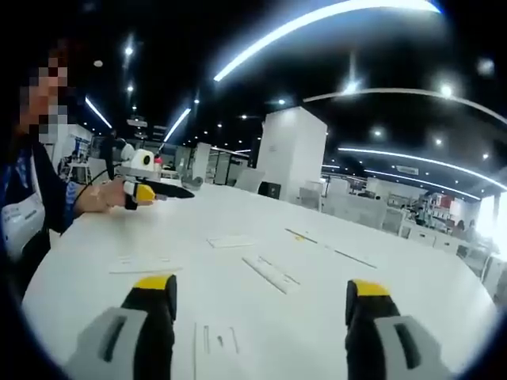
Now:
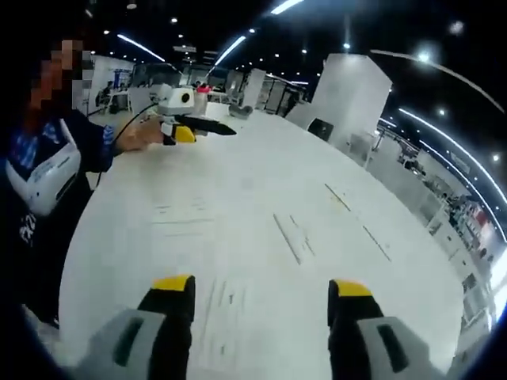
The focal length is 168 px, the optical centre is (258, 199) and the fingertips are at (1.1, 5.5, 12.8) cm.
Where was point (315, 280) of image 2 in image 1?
[309, 303]
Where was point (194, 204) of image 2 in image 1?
[159, 257]
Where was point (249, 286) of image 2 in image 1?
[235, 323]
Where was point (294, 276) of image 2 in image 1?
[282, 305]
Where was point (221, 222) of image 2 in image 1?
[189, 269]
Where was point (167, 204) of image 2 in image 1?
[131, 257]
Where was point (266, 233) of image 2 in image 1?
[240, 275]
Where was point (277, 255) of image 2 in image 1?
[258, 291]
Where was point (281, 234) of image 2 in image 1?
[257, 273]
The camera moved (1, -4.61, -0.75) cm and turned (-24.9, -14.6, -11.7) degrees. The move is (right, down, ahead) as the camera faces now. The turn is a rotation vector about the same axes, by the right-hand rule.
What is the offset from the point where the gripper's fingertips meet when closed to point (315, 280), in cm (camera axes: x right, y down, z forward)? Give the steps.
Same point in image 1: (309, 303)
Lens distortion: too large to triangulate
Depth by eye ≈ 19.3 cm
Right of the camera ≈ 7.5 cm
Down from the camera ≈ 10.7 cm
From the fingertips = (right, down, depth) − fingertips = (7.5, 10.7, 19.3) − (1.1, 5.5, 12.8) = (6.4, 5.2, 6.5) cm
Is that point where the fingertips would close? no
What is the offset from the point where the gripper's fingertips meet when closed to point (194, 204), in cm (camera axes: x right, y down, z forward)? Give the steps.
Same point in image 1: (159, 257)
Lens distortion: too large to triangulate
Depth by eye ≈ 24.5 cm
Right of the camera ≈ -9.9 cm
Down from the camera ≈ 0.8 cm
From the fingertips = (right, down, depth) − fingertips = (-9.9, 0.8, 24.5) − (1.1, 5.5, 12.8) = (-11.0, -4.7, 11.7) cm
Is that point where the fingertips would close? no
